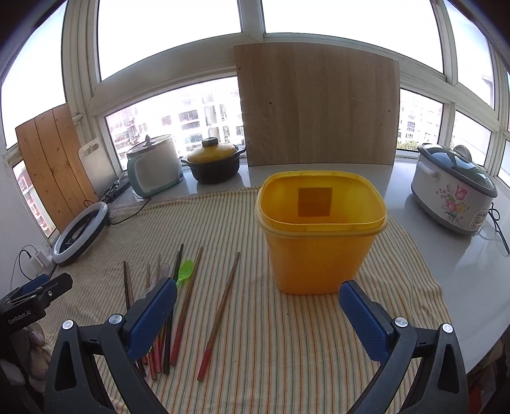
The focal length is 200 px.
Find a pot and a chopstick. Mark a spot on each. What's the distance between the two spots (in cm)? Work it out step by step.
Pot: pixel (213, 163), depth ≈ 50.5 cm
Chopstick: pixel (220, 311), depth ≈ 25.3 cm
Offset across the image ≈ 29.1 cm
Depth offset = 50.5 − 25.3 = 25.2 cm
Total distance = √(offset across the image² + depth offset²) = √(29.1² + 25.2²) = 38.5 cm
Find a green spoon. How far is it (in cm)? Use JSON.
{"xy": [186, 267], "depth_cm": 31.7}
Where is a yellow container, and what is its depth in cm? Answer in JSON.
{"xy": [317, 203], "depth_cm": 27.5}
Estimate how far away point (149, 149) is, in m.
0.477
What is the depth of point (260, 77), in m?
0.461
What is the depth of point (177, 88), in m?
0.536
